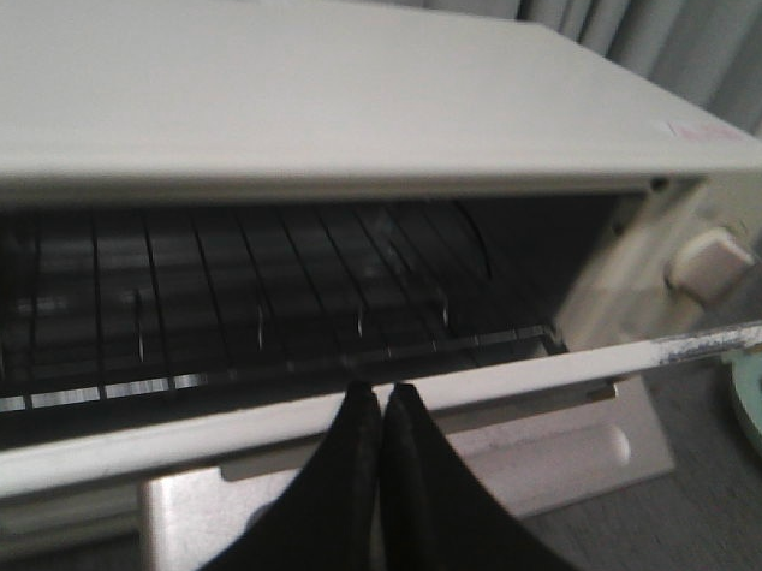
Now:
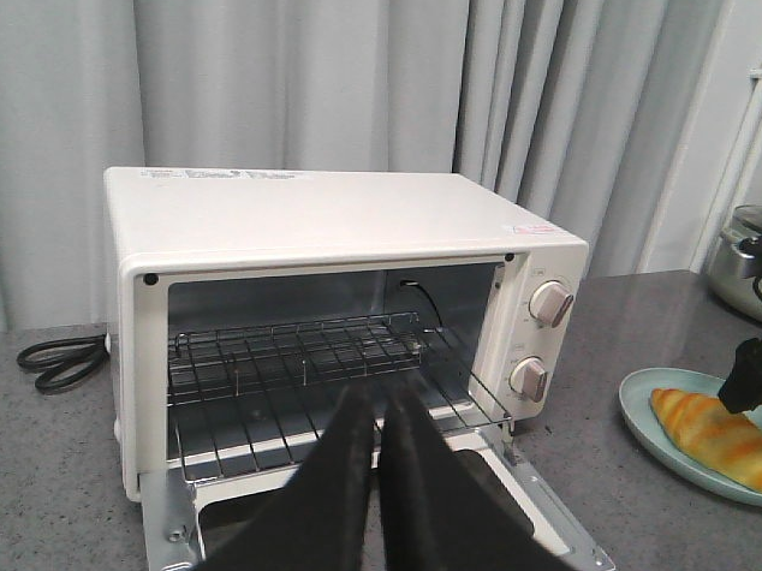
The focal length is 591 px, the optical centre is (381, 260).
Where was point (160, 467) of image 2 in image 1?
out of view
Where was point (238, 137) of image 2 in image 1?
out of view
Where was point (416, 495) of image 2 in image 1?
on the gripper
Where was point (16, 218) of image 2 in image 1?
out of view
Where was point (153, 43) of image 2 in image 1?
out of view
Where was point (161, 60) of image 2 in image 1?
out of view
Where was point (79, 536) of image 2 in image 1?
out of view
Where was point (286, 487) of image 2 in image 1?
on the gripper
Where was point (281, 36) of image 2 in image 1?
out of view
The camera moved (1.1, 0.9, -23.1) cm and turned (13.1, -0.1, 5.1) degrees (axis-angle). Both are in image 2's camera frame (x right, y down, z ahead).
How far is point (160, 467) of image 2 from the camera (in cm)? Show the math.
Match in image 1: out of view, so can't triangulate
Depth by eye: about 41.2 cm
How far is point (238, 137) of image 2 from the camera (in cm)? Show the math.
Match in image 1: out of view, so can't triangulate
Depth by eye: about 64.4 cm
